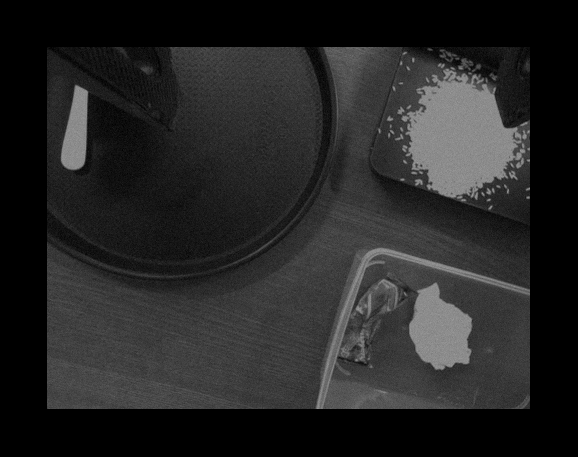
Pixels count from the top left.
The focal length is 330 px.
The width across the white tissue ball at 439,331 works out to 75 mm.
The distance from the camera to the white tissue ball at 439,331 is 387 mm.
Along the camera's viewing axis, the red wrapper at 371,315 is 370 mm out.
